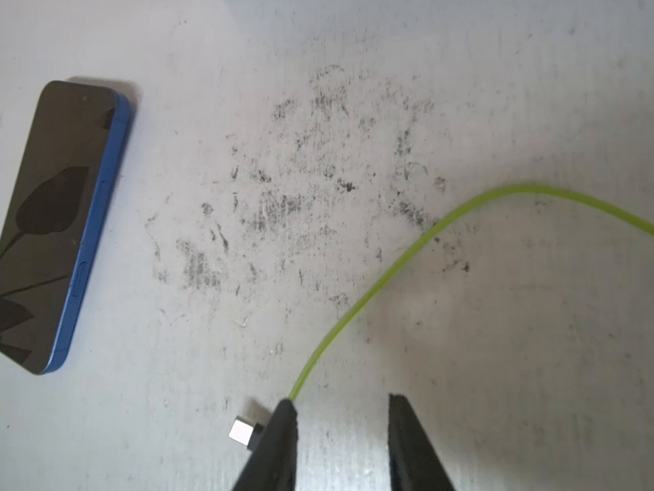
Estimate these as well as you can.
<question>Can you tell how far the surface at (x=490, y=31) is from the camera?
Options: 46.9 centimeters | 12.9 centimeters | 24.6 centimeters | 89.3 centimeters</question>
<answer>12.9 centimeters</answer>
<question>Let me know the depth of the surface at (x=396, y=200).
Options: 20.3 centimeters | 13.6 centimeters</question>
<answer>13.6 centimeters</answer>
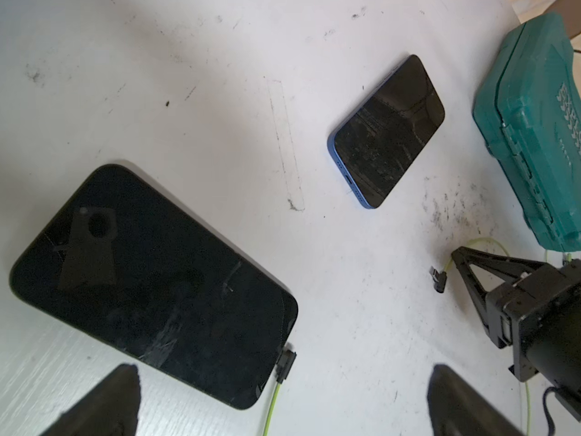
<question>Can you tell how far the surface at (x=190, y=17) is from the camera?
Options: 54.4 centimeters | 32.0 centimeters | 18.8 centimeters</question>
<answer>18.8 centimeters</answer>
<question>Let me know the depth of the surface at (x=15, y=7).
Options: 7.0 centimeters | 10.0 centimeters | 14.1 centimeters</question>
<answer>14.1 centimeters</answer>
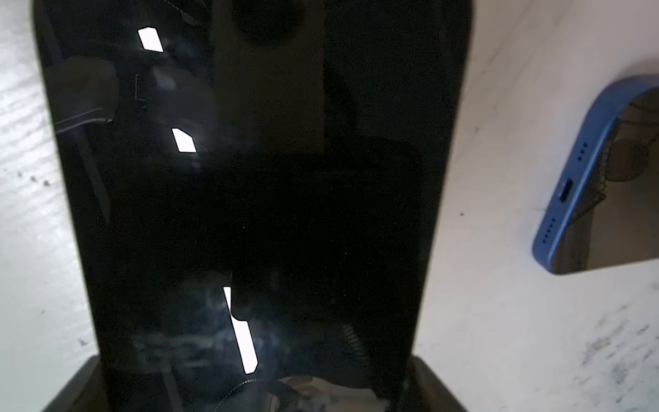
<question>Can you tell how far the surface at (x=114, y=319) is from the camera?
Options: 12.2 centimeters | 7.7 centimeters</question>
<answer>7.7 centimeters</answer>
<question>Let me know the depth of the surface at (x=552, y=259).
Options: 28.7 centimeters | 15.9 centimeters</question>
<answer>15.9 centimeters</answer>
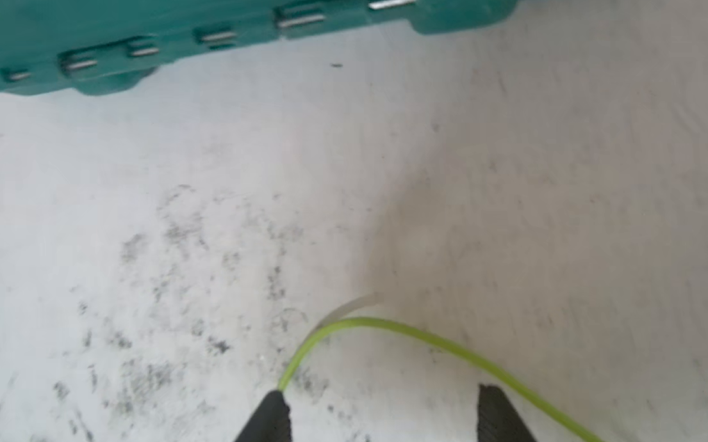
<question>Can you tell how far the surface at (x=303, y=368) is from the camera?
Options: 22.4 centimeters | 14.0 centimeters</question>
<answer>14.0 centimeters</answer>
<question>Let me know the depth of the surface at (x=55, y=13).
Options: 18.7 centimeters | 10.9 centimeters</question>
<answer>10.9 centimeters</answer>
